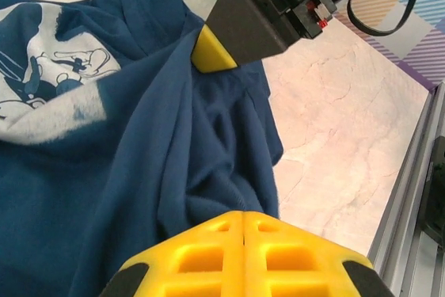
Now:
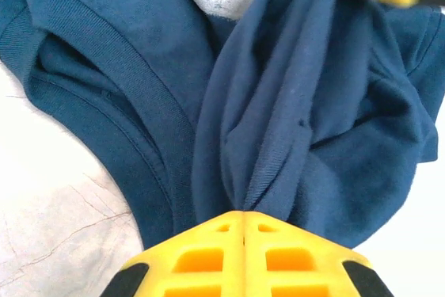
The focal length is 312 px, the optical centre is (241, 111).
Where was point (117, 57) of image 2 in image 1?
out of view
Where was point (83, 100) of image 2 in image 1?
out of view
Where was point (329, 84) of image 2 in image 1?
[122, 215]
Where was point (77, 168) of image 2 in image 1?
out of view
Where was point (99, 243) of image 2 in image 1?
out of view
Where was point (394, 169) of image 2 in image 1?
hidden
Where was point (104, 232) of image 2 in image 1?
out of view
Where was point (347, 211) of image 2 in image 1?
out of view
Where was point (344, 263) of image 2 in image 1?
on the gripper
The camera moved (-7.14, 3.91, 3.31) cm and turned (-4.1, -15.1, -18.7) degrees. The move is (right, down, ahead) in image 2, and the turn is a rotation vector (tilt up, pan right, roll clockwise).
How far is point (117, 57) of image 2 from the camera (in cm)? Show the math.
In image 1: out of view, so can't triangulate
Estimated depth: about 16.4 cm
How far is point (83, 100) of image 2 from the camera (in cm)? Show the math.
In image 1: out of view, so can't triangulate
Estimated depth: about 15.9 cm
